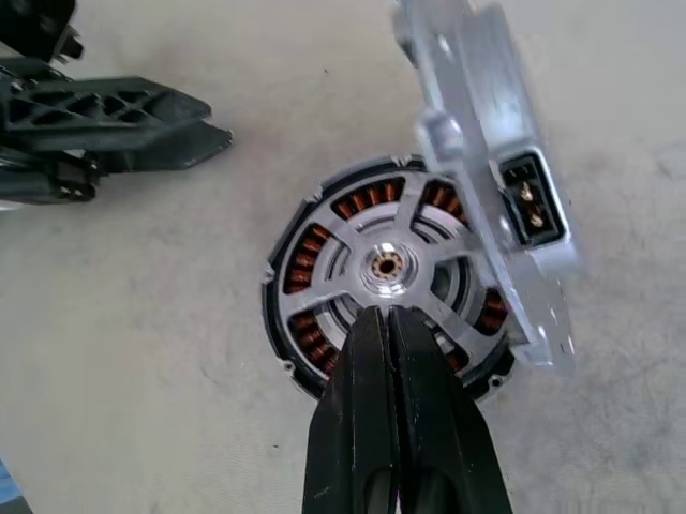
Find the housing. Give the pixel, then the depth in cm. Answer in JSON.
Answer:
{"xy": [312, 263], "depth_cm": 12.2}

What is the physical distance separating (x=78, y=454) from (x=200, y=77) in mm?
190

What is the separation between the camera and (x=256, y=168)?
19.7 cm

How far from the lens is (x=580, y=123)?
0.161 metres

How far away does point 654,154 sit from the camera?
0.488 feet

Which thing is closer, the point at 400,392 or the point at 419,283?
the point at 400,392

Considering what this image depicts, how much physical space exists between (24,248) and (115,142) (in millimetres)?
117

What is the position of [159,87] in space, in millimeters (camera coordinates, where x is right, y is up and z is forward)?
(-66, 61, 157)

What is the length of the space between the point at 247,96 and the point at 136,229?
0.086m

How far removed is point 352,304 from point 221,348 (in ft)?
0.241

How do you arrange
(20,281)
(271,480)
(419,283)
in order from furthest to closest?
1. (20,281)
2. (271,480)
3. (419,283)

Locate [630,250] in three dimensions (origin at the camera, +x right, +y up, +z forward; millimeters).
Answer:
(96, 1, 139)

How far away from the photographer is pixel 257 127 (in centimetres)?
20.6

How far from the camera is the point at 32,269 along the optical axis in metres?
0.216

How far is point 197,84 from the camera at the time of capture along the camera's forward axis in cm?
23.0

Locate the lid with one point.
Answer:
[487,182]

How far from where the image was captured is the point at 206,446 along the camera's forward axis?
151 mm

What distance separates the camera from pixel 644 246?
0.454ft

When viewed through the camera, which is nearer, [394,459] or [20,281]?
[394,459]

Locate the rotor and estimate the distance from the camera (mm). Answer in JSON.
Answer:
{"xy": [388, 268], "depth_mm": 116}
